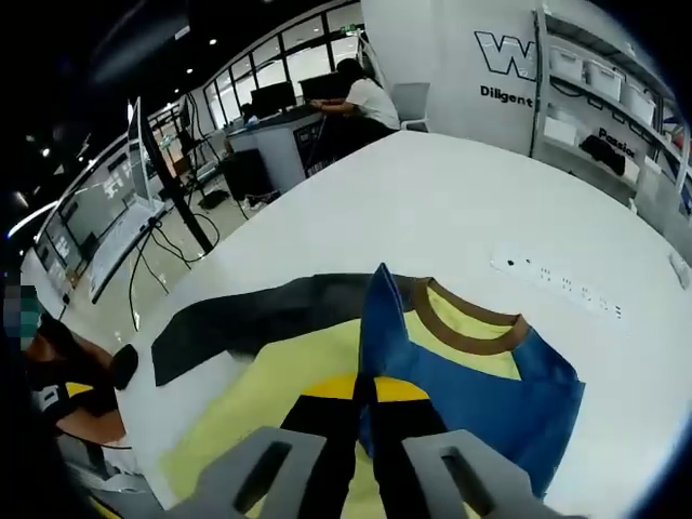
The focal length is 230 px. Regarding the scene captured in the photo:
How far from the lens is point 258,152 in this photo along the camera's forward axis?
1713 mm

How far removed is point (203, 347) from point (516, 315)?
42.6 centimetres

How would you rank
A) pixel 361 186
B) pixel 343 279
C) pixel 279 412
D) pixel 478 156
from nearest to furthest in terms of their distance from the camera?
1. pixel 279 412
2. pixel 343 279
3. pixel 361 186
4. pixel 478 156

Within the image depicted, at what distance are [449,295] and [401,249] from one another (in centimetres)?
11.1

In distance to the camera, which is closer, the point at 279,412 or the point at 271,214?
the point at 279,412

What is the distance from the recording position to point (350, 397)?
0.273 feet

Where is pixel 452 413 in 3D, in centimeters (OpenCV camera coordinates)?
(9.0, 13.7, 17.1)

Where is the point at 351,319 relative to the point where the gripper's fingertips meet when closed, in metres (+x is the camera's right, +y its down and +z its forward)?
(-0.018, 0.004, 0.138)

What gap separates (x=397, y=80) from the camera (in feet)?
5.205

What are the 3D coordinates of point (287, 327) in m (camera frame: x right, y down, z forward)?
(-0.089, 0.073, 0.271)

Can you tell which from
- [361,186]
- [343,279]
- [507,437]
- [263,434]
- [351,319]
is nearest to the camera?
[263,434]

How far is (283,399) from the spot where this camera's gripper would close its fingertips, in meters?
0.147

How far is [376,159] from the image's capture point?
0.629 metres

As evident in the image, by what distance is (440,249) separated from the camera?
0.327 m

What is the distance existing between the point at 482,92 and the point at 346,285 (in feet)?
7.338

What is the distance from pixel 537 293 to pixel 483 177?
355mm

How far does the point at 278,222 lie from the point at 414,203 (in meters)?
0.288

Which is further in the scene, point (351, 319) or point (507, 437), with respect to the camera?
point (351, 319)

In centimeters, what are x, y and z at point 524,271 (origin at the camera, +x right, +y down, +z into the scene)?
(24.4, 0.4, 26.7)

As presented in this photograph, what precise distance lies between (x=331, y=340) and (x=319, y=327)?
0.083ft

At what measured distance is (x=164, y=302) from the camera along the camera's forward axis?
14.16 inches

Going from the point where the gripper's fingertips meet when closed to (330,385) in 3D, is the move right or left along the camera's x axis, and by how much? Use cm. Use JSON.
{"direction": "left", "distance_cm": 2.4}

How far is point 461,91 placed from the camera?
1.468 m

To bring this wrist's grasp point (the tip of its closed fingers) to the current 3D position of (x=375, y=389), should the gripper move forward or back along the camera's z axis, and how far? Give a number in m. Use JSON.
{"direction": "back", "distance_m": 0.036}

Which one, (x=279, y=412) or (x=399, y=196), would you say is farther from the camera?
(x=399, y=196)

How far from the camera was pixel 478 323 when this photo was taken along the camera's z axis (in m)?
0.229

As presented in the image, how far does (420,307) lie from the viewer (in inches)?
10.19
